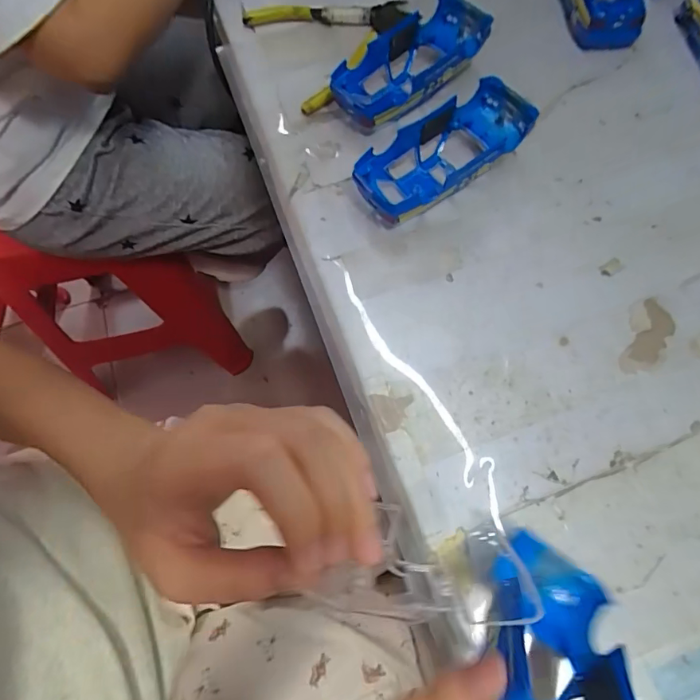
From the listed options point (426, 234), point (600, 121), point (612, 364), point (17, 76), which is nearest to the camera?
point (612, 364)

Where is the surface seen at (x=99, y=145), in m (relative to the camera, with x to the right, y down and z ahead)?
(-0.296, -0.242, 0.548)

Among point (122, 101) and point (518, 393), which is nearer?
point (518, 393)

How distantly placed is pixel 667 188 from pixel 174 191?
518 mm

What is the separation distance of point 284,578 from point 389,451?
131 millimetres

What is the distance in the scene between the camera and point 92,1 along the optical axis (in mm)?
447

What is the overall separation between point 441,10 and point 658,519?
0.40 meters

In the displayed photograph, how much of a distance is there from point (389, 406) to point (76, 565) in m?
0.27

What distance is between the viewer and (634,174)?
1.124 ft

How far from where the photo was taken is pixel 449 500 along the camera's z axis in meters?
0.26

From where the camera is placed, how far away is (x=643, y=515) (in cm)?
25.0

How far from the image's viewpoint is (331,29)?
1.385ft

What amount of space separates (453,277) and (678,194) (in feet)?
0.59

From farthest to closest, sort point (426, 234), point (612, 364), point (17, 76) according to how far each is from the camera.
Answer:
point (17, 76), point (426, 234), point (612, 364)

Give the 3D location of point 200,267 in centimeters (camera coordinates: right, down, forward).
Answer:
(-29.5, -16.4, 91.4)

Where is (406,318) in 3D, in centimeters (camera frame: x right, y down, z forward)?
(3.7, -2.0, 30.1)

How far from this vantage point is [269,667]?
0.40 meters

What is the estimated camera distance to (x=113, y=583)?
0.35 meters

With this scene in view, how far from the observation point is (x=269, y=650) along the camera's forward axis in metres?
0.41

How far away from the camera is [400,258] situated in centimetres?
32.1

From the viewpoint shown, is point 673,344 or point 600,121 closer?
point 673,344

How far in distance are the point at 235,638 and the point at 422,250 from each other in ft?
1.23

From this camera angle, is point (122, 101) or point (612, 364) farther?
point (122, 101)
